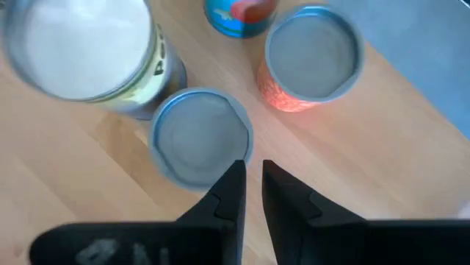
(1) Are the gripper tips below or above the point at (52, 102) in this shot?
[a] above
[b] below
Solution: b
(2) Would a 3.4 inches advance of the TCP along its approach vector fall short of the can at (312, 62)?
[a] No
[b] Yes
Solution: a
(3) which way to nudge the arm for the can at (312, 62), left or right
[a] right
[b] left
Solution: a
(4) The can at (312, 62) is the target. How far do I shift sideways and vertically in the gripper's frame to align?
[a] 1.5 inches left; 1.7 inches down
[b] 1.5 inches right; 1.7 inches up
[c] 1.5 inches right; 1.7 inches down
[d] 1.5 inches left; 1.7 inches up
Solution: b
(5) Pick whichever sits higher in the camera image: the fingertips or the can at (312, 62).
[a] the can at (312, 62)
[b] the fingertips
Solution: a
